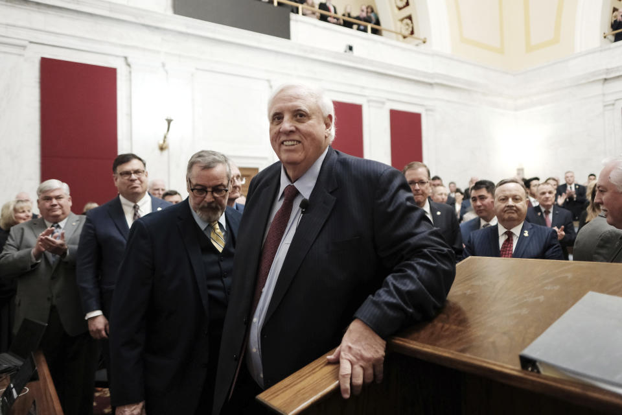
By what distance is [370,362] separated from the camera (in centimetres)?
106

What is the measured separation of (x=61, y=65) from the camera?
7.65 meters

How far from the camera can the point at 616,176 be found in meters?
2.23

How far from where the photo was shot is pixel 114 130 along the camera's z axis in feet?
26.7

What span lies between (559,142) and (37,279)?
14.4 m

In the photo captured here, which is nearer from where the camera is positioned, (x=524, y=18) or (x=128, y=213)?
(x=128, y=213)

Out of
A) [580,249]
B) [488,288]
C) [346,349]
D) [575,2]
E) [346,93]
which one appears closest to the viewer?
[346,349]

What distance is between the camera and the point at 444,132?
1279cm

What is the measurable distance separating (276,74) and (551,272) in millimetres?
9330

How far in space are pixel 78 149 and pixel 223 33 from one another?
378 centimetres

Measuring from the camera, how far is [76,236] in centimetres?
343

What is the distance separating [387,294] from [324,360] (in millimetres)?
235

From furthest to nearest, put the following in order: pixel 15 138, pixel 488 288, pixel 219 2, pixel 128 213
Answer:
pixel 219 2 > pixel 15 138 > pixel 128 213 > pixel 488 288

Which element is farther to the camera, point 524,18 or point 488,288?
point 524,18

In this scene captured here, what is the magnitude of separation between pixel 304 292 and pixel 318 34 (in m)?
10.4

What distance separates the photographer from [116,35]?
26.8 ft

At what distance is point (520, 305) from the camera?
3.67 ft

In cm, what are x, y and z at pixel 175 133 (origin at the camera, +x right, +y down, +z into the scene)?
(-270, -148, 869)

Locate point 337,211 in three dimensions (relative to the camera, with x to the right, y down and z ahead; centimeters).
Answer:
(9, 1, 141)

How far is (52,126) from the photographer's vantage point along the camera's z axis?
7598 mm

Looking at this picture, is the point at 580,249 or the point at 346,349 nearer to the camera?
the point at 346,349

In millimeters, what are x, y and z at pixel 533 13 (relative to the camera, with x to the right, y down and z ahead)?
(7306, -6348, 14273)

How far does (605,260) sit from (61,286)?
11.9 ft
